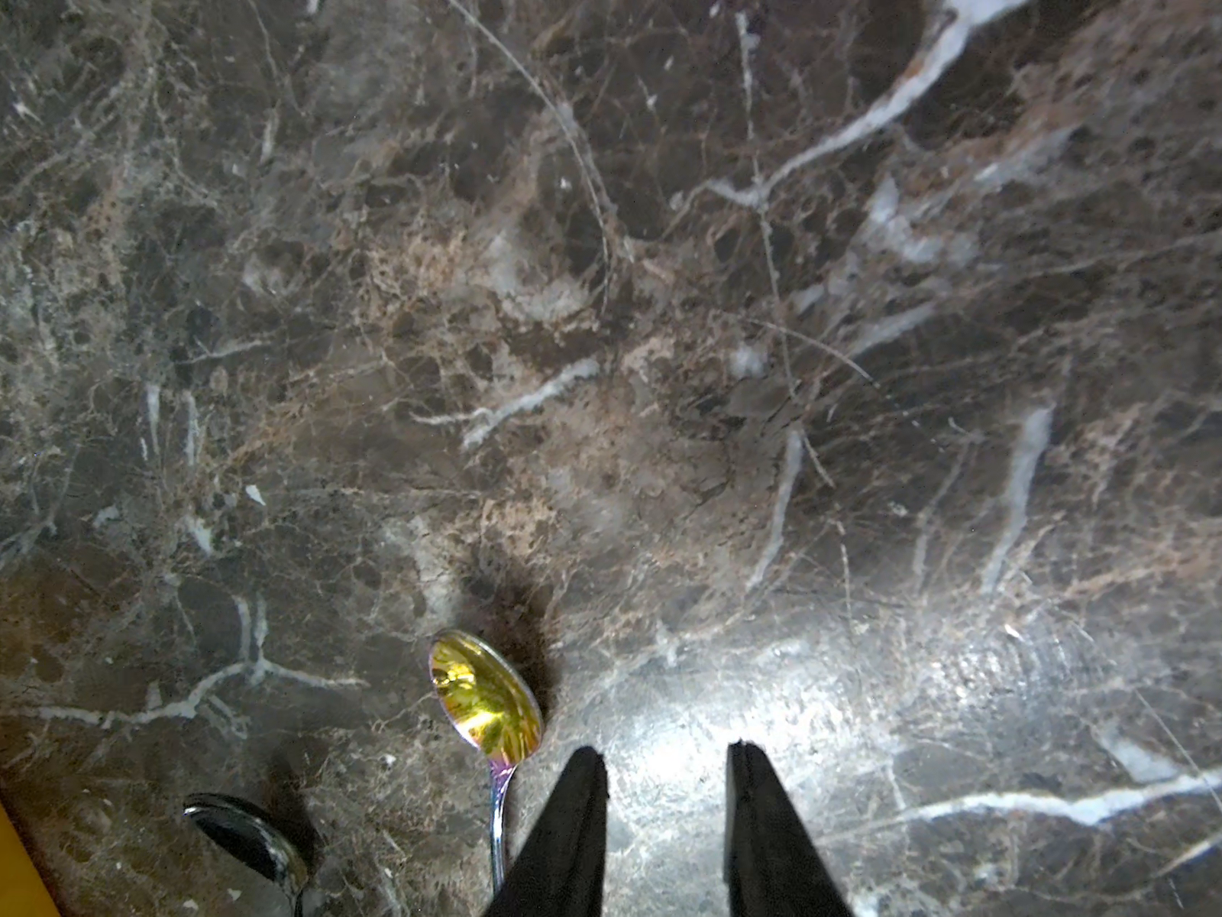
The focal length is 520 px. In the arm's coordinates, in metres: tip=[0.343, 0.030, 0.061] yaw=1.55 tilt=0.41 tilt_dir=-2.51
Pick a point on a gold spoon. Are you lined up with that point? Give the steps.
Gold spoon: at (492, 708)
Spot straight below the gripper: (709, 638)
Error right in the picture ~ -0.062 m
Error up in the picture ~ -0.022 m
Picture right, in the arm's axes = (cos(yaw), sin(yaw)) = (cos(1.55), sin(1.55)) = (0.021, 1.000)
Picture up, in the arm's axes = (-sin(yaw), cos(yaw)) = (-1.000, 0.021)
Move = error right * picture right + error up * picture up = -0.062 * (0.021, 1.000) + (-0.022) * (-1.000, 0.021) = (0.021, -0.062) m
Goal = tip + move = (0.343, 0.030) + (0.021, -0.062) = (0.364, -0.032) m
Length of the move = sqrt(0.021**2 + (-0.062)**2) = 0.065 m
Lined up (within 0.02 m)? 0.065 >= 0.02, so no
